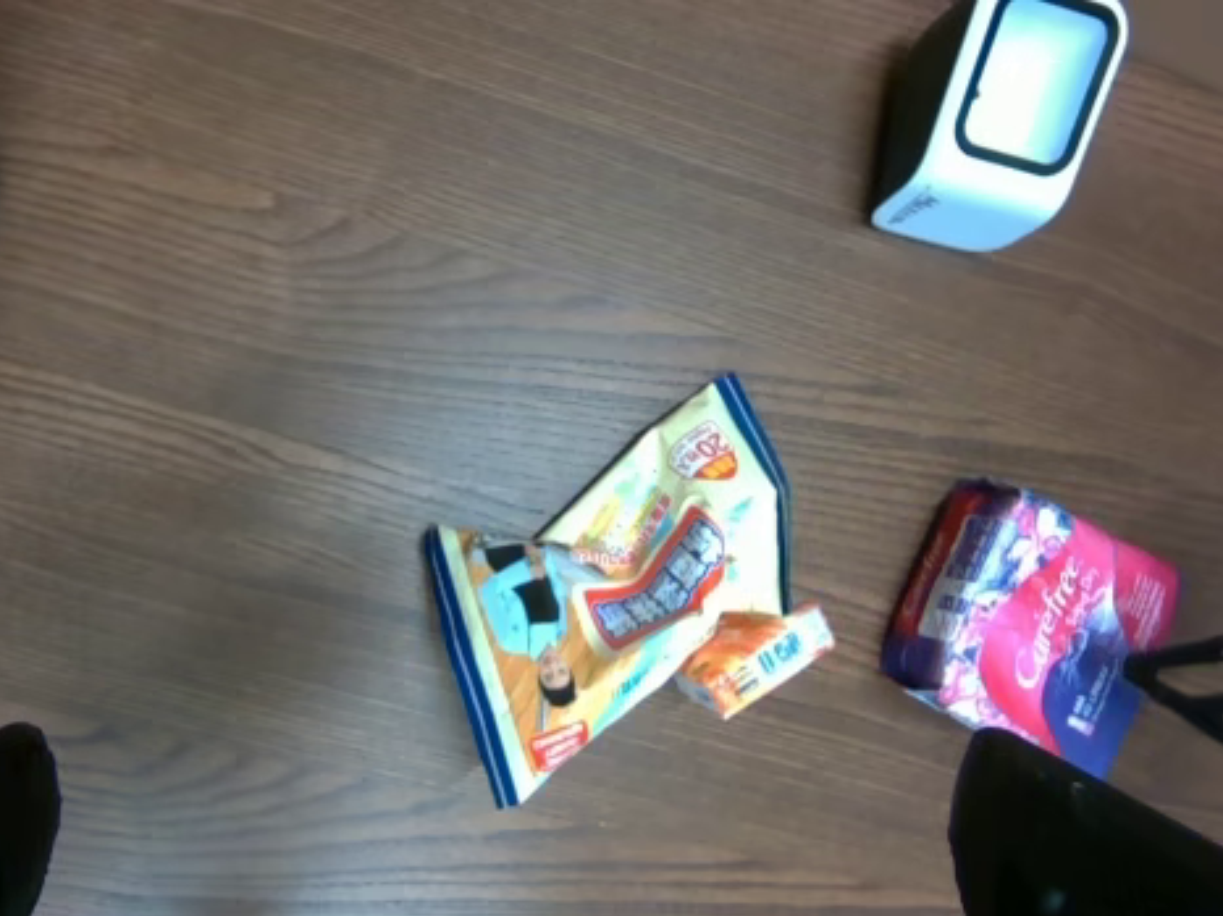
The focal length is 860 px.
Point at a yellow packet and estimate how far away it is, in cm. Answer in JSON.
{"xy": [578, 607], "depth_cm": 42.0}
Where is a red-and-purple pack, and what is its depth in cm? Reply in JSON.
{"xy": [1032, 602], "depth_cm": 45.3}
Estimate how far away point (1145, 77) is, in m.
0.544
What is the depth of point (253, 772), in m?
0.435
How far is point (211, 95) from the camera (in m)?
0.445
